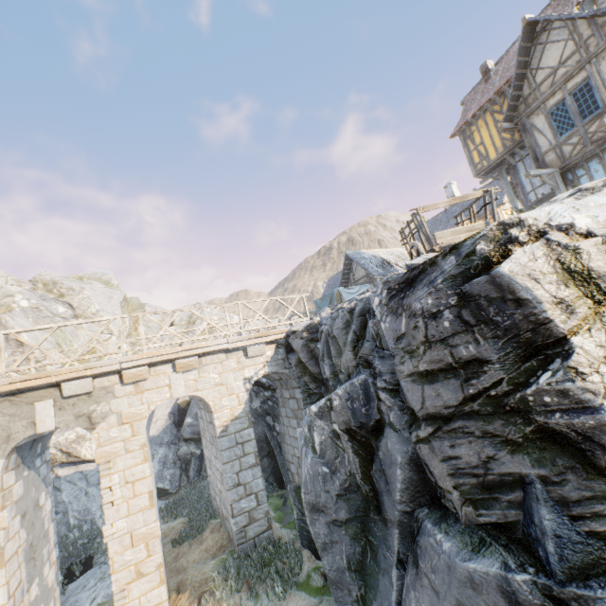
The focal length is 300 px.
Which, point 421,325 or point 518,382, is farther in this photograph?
point 421,325

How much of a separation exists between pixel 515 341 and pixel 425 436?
2.08 meters

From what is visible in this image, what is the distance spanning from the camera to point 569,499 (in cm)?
385

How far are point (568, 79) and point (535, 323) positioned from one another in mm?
13664

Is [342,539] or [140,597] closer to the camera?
[342,539]

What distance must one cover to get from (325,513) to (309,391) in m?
3.75

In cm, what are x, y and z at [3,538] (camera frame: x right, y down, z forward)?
(-672, 528, 679)

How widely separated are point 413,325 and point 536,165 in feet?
43.5

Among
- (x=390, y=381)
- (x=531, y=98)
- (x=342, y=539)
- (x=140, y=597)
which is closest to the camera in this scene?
(x=390, y=381)

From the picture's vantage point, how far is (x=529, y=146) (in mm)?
13422

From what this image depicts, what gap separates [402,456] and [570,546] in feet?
7.54

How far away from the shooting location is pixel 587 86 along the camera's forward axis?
36.4ft

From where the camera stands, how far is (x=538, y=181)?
608 inches

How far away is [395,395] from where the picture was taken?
19.4 ft

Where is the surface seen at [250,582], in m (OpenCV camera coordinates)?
(-1.32, 7.03, 7.61)

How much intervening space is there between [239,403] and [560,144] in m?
16.0

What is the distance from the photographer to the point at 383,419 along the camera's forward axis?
6102 mm

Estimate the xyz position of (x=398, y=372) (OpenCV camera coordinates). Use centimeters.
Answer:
(175, 128, 557)

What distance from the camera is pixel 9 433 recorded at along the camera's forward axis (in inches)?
286

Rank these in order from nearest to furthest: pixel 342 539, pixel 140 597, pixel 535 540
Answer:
1. pixel 535 540
2. pixel 342 539
3. pixel 140 597

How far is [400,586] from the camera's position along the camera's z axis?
5.40 m

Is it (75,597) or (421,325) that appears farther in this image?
(75,597)

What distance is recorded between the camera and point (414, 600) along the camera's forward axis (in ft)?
16.5
